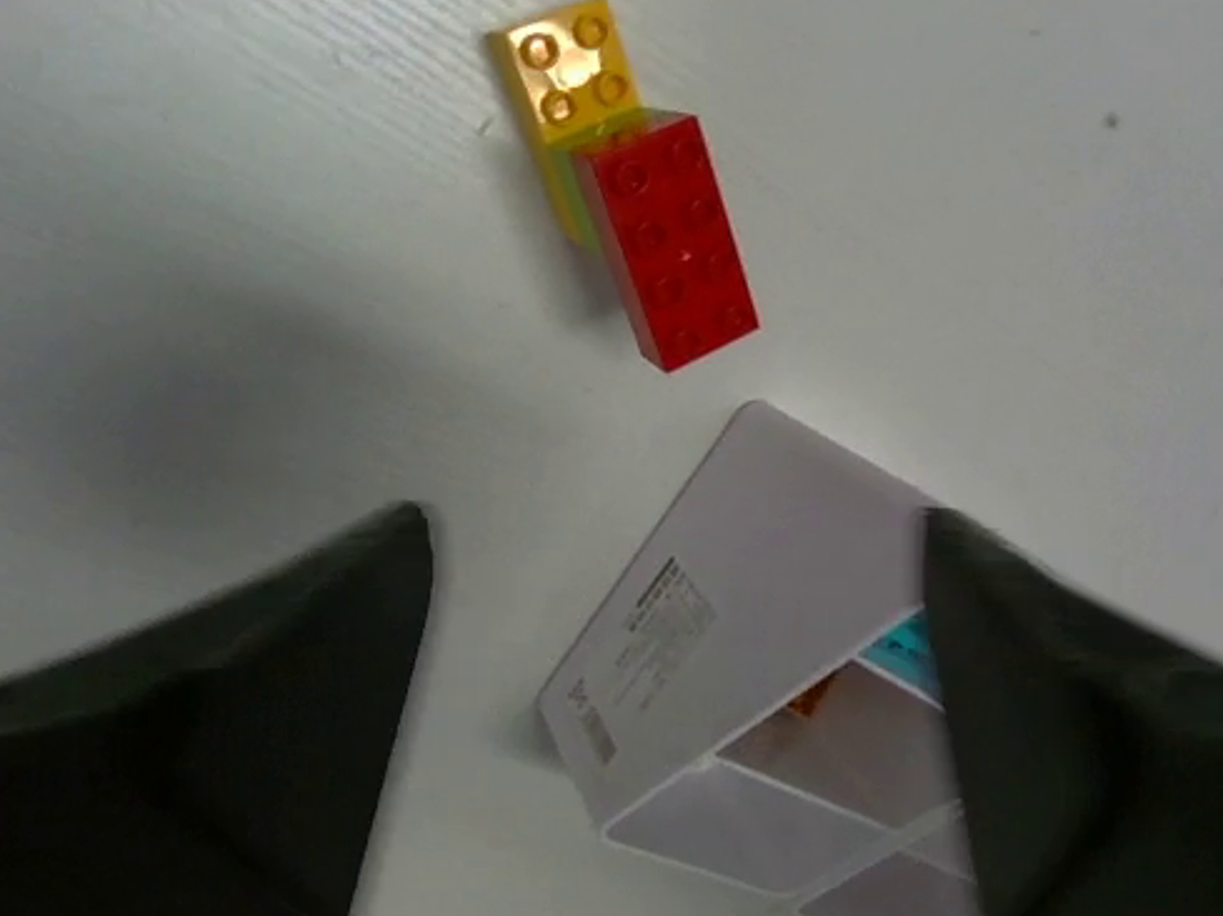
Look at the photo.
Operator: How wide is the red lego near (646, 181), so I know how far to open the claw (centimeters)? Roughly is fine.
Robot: approx. 3 centimeters
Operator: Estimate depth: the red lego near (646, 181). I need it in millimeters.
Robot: approx. 252 millimeters
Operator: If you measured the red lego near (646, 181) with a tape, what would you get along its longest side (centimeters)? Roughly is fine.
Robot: approx. 7 centimeters
